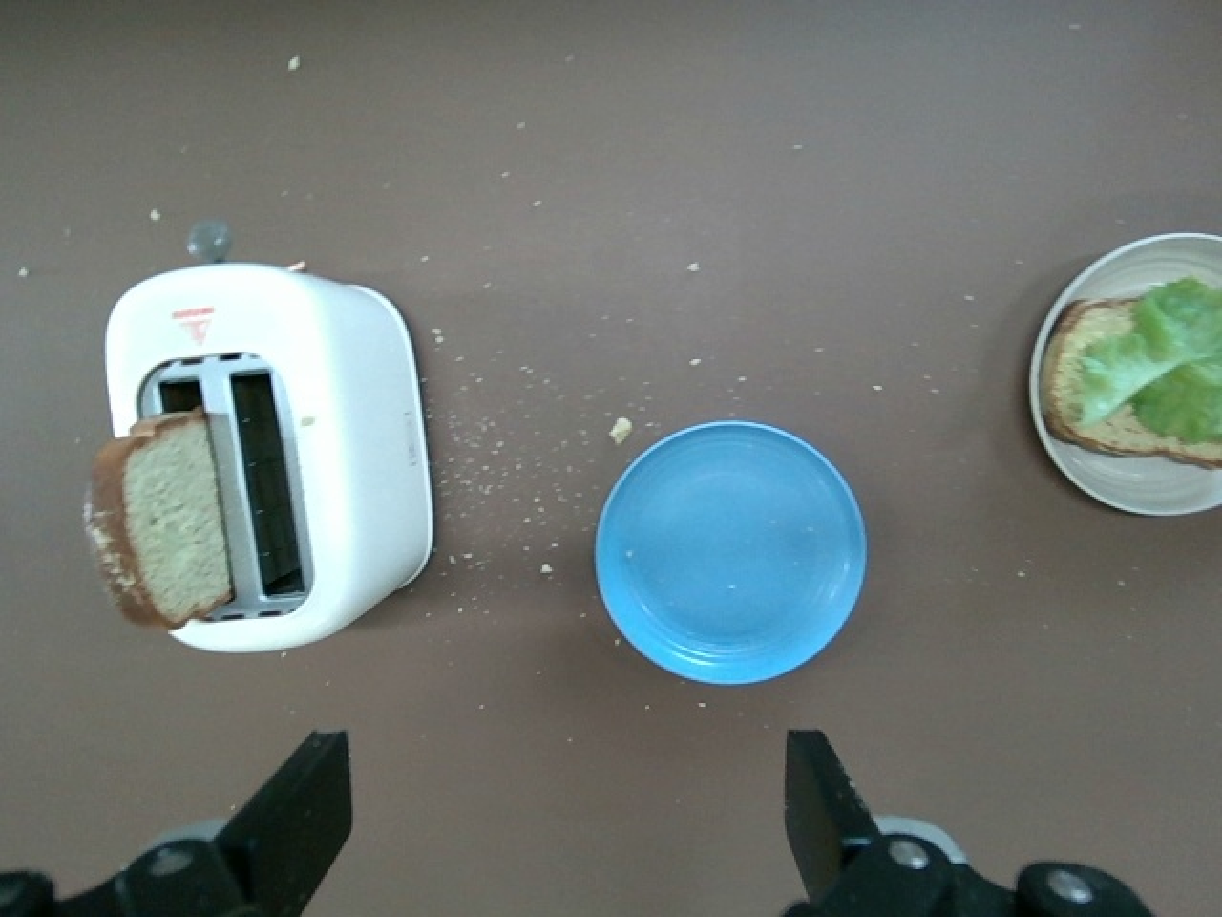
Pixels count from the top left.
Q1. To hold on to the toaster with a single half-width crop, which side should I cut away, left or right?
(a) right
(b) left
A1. (a) right

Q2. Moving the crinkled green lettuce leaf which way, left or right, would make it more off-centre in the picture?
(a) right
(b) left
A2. (a) right

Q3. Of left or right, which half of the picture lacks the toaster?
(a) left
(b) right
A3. (b) right

